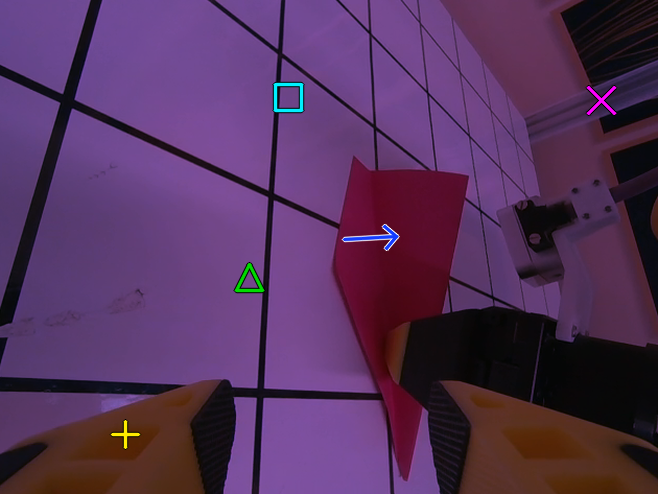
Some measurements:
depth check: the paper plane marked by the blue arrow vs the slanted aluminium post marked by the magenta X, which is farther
the slanted aluminium post
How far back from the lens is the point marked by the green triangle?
0.196 meters
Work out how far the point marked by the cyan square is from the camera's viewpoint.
0.253 meters
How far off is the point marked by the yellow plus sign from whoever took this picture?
0.071 meters
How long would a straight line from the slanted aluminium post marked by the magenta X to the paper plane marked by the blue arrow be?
0.685 meters
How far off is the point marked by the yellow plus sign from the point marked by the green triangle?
0.126 meters
